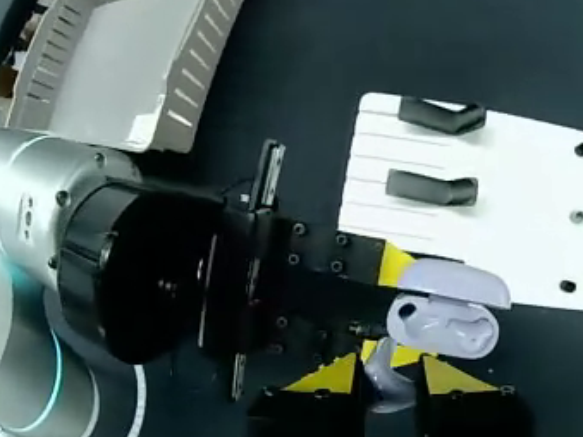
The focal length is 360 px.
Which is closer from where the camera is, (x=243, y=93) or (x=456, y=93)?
(x=456, y=93)

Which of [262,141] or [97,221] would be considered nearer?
[97,221]

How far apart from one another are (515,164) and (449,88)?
0.09 meters

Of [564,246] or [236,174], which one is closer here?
[564,246]

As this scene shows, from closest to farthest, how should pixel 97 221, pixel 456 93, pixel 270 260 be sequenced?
1. pixel 97 221
2. pixel 270 260
3. pixel 456 93

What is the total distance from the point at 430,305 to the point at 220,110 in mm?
291

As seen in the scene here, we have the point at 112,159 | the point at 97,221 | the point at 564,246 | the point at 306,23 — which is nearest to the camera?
the point at 97,221

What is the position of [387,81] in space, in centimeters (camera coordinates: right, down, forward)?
(8.2, -12.4, 30.3)

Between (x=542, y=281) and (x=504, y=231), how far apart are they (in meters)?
0.06

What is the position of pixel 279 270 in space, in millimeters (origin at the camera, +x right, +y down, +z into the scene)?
(-6, 24, 168)

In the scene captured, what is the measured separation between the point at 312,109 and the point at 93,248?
0.833ft

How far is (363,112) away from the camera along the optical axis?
0.983 ft

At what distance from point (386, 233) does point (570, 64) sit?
245 millimetres

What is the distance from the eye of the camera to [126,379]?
38.2 centimetres

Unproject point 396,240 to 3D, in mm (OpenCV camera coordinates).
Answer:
(84, 18, 284)

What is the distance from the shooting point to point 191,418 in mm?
350

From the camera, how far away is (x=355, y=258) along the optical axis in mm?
157

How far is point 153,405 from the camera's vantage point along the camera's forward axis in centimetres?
36.8

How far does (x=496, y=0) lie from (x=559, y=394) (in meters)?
0.39

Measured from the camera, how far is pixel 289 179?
0.33 meters

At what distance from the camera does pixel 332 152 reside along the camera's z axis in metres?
0.31

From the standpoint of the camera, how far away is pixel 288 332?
0.17 meters

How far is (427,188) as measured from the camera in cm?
25.5
